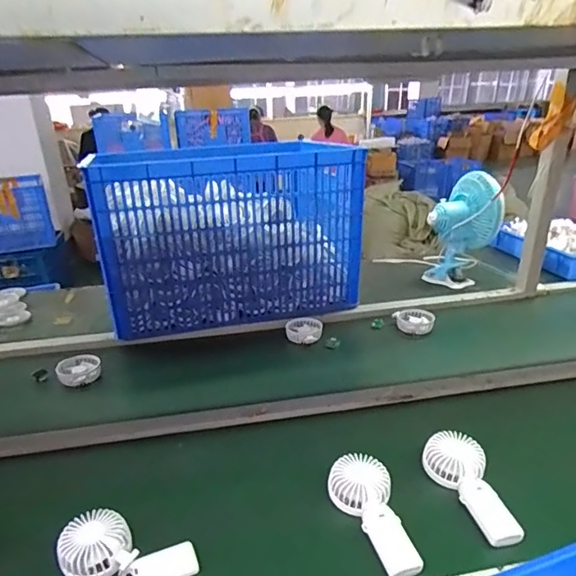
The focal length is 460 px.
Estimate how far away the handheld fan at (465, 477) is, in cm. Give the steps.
Opposite edges: (430, 436), (523, 538)
Actual span ≈ 19.9 cm
Apparent span = √((523 − 430)² + (538 − 436)²) = 138 px
Depth = focal length × actual span / apparent span = 460 × 19.9 / 138 = 66.3 cm
